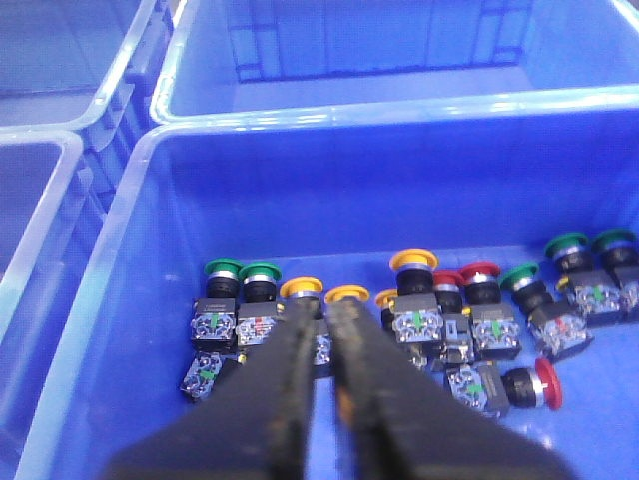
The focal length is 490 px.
- camera to the surface at (251, 408) distance pls
Options: 69mm | 179mm | 111mm | 289mm
- 69mm
- Where along the depth axis is the surface at (176, 79), counting from the camera?
Options: 425mm | 663mm | 1607mm | 1032mm
- 425mm
- Work out how far the surface at (65, 67) is from the camera's viewpoint.
Options: 1020mm | 665mm
- 665mm
